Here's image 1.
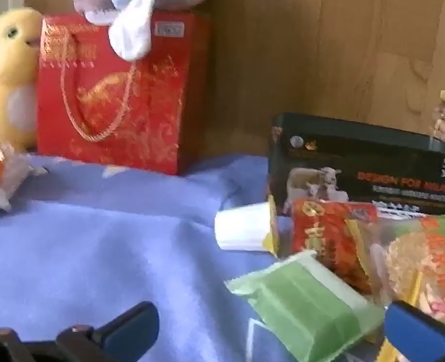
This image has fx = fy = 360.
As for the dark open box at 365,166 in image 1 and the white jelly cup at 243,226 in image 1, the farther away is the dark open box.
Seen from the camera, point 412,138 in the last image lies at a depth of 16.1 inches.
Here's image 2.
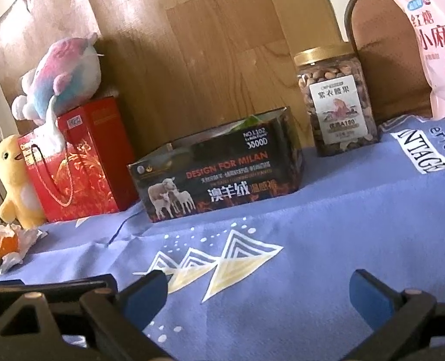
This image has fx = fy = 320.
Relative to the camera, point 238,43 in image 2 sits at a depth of 20.0 inches.
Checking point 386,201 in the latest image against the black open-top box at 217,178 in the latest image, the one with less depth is point 386,201 in the latest image.
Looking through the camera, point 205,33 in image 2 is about 20.2 inches away.
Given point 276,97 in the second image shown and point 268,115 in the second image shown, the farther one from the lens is point 276,97 in the second image shown.
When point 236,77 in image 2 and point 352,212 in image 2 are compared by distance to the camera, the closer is point 352,212 in image 2.
